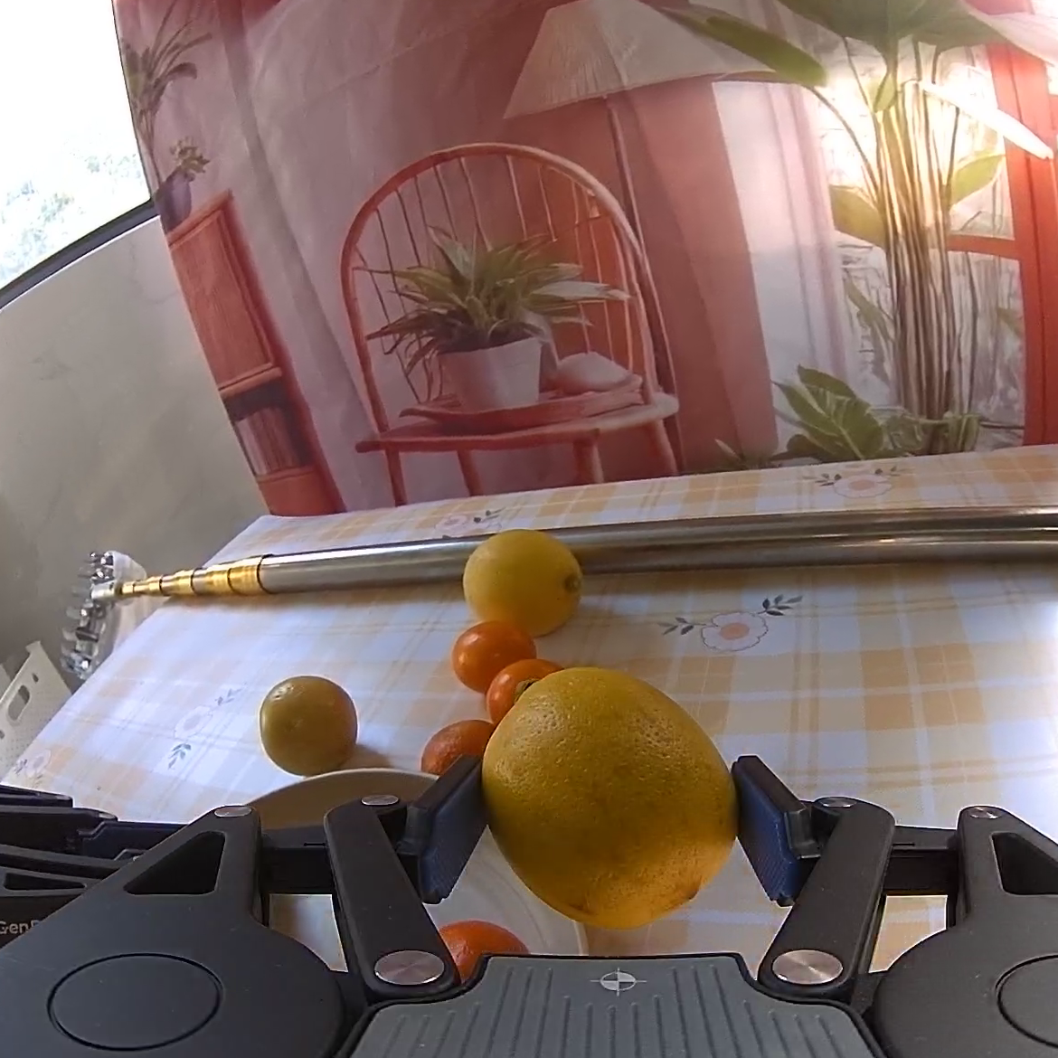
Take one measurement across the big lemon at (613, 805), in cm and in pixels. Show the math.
True span ≈ 4.6 cm
Edge pixels: (511, 708), (700, 888)
Apparent span = √((700 - 511)² + (888 - 708)²) = 261 px
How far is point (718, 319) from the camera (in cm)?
67.4
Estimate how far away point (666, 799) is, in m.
0.105
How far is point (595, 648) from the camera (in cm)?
33.1
